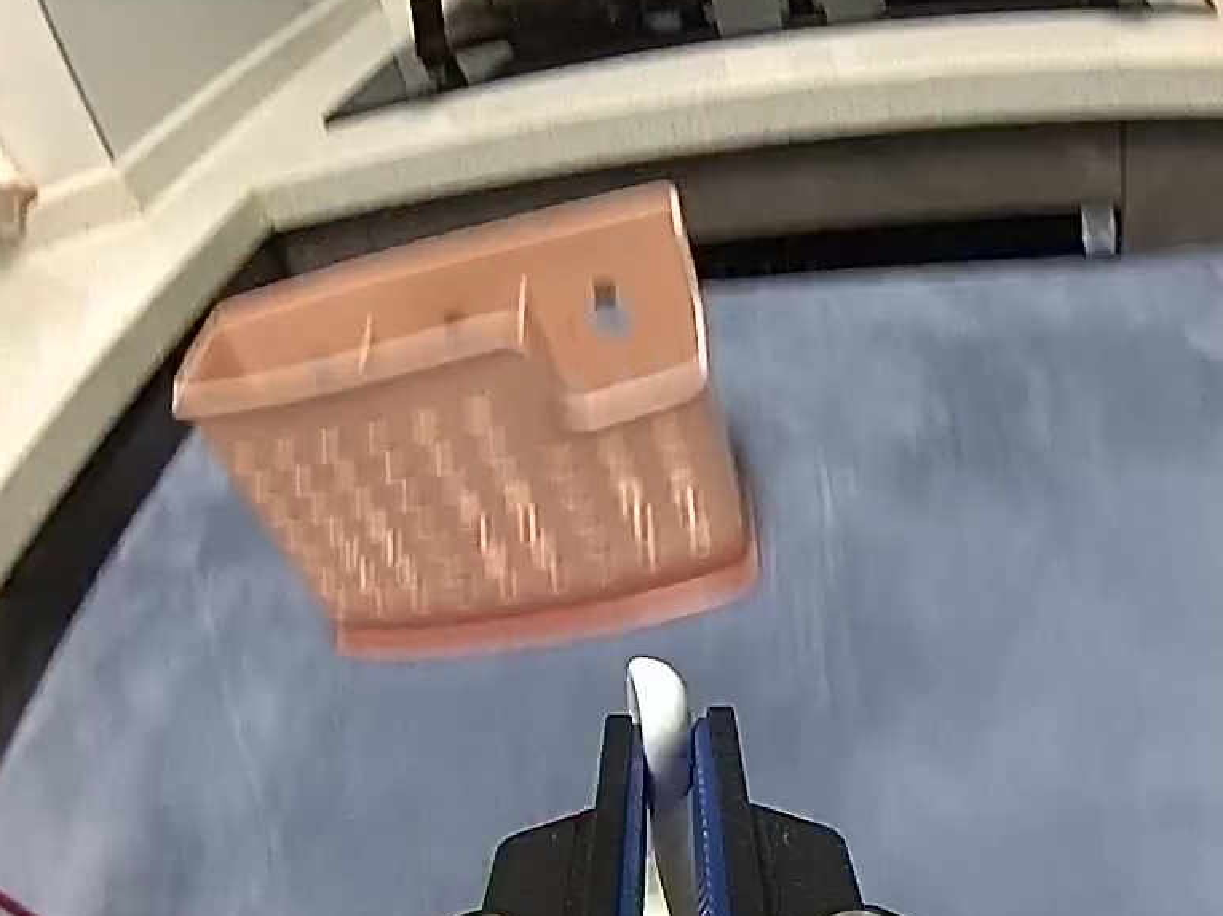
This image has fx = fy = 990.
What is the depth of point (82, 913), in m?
0.343
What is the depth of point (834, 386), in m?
0.468
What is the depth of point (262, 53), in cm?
93.8
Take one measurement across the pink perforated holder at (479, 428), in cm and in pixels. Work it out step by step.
Actual span ≈ 16.5 cm
Edge pixels: (412, 245), (507, 645)
Span in pixels = sqrt((507 - 412)^2 + (645 - 245)^2) = 411 px
